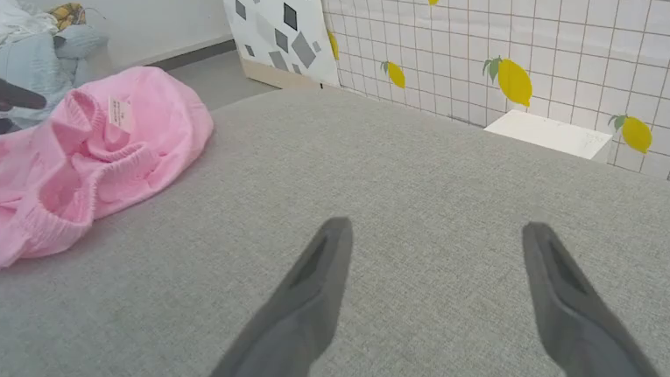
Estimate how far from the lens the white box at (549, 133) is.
692 mm.

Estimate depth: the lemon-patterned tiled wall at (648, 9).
531 mm.

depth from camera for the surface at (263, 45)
1366 mm.

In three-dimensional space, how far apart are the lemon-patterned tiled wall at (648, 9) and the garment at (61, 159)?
686 mm.

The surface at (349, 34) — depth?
1047 mm.

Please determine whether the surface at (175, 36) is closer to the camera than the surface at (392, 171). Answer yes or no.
No.

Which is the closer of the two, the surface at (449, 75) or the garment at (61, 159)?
The garment at (61, 159).

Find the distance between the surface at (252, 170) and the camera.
334 mm.

